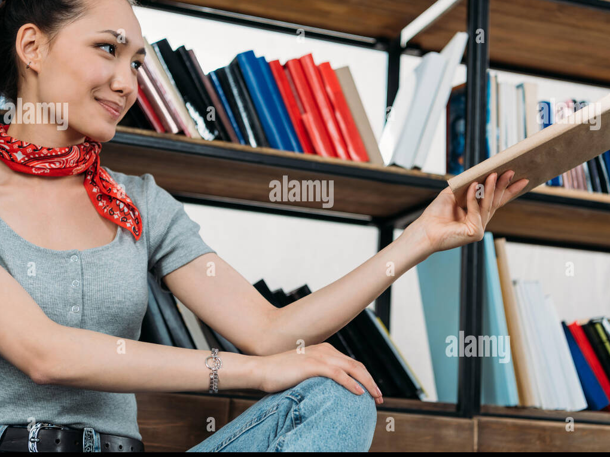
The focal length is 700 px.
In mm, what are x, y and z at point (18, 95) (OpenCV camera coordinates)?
(-486, -226, 1187)

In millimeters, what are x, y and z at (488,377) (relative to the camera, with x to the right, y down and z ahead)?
(423, 345, 1629)

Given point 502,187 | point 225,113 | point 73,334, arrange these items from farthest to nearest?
1. point 225,113
2. point 502,187
3. point 73,334

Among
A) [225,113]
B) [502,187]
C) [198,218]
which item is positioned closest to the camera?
[502,187]

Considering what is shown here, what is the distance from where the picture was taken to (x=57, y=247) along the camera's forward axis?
42.3 inches

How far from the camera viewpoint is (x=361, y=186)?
164 centimetres

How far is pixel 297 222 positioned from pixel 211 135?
55 cm

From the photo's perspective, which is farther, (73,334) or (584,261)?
(584,261)

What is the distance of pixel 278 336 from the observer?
113 cm

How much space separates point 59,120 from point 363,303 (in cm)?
57

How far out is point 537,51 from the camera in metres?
1.99

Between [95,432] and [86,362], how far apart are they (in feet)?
0.54

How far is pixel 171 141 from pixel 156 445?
1.96 feet

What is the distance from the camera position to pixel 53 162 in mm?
1117

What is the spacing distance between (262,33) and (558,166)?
1094 millimetres

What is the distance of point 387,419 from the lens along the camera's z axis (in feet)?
4.76

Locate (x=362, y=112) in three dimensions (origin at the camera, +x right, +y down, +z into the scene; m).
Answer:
(0.13, -0.27, 1.61)

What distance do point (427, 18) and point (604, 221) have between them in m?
0.71

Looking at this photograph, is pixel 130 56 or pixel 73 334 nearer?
pixel 73 334

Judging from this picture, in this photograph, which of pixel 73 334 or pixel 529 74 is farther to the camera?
pixel 529 74

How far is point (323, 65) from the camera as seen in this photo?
159cm

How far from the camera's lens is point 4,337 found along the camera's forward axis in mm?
899

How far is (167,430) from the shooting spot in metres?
1.37
